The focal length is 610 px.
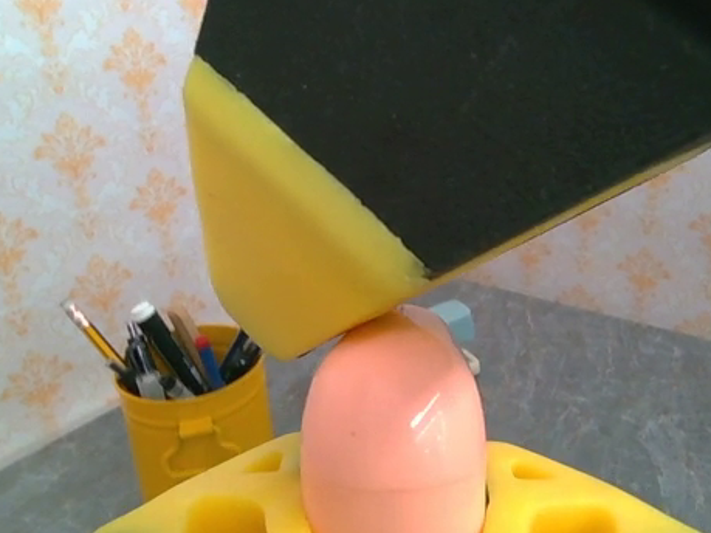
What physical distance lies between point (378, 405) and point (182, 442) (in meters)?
0.322

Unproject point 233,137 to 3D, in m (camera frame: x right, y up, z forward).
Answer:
(-0.013, 0.013, 0.064)

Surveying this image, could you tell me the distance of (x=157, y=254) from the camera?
0.601m

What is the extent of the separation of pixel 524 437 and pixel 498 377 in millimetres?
88

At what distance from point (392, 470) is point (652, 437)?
47.5 cm

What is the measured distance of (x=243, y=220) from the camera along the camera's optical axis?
0.234 feet

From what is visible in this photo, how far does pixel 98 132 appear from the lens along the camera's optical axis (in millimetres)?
532

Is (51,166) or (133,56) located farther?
(133,56)

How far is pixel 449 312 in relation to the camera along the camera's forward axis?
1.769 feet

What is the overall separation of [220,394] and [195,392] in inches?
2.91

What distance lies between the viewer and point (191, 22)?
57.7 centimetres

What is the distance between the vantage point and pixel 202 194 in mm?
75

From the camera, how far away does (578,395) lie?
52.1 cm

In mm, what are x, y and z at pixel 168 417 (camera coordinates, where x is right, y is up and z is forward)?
(-105, -85, 353)

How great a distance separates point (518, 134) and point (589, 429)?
1.581 ft

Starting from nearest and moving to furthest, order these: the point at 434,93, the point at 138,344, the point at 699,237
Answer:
the point at 434,93, the point at 138,344, the point at 699,237

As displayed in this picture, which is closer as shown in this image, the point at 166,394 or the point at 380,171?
the point at 380,171

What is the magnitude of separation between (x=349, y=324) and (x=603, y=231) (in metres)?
0.684

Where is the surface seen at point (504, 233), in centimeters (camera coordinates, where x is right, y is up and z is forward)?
(1.3, 0.3, 5.3)

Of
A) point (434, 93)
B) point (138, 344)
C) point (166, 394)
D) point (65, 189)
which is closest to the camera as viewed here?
point (434, 93)

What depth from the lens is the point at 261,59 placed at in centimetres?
6.1

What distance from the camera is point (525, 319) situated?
25.78 inches

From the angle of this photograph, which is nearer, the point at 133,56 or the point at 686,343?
the point at 133,56
